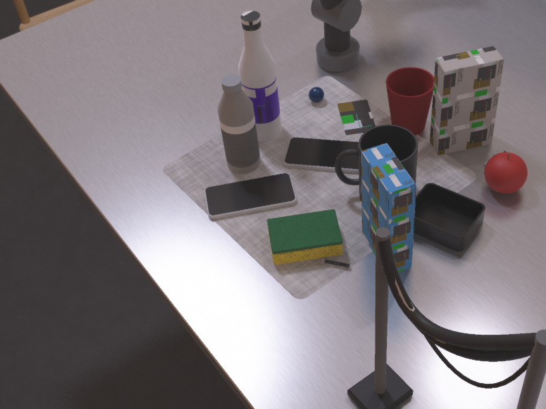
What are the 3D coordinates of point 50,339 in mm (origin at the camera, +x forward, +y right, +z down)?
(2239, -622, 379)

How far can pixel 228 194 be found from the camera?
1277 millimetres

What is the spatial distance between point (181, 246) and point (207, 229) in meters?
0.051

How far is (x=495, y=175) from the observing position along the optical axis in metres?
1.204

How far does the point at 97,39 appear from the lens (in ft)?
5.348

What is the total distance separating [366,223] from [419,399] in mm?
273

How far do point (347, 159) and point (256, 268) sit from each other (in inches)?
10.22

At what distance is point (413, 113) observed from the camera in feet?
4.268

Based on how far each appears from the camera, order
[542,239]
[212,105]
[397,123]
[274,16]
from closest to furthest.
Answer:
[542,239] → [397,123] → [212,105] → [274,16]

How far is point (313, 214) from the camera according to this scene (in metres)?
1.199

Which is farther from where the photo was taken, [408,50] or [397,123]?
[408,50]

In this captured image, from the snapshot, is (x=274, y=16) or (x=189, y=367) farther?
(x=189, y=367)

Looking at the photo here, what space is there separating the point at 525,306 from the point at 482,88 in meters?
0.345

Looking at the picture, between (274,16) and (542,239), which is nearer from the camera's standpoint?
(542,239)

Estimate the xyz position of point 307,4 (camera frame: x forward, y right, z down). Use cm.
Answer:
(165.3, 7.1, -41.4)

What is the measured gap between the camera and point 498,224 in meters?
1.195

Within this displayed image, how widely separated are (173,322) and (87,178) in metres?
0.974

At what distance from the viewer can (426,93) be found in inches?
50.18

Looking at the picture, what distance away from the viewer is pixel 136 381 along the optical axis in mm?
2121

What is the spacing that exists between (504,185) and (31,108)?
86.3cm

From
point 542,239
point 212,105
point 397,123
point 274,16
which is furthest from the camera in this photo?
point 274,16

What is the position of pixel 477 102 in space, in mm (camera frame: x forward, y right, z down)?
(1243, 318, -159)

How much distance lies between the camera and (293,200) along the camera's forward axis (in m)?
1.255
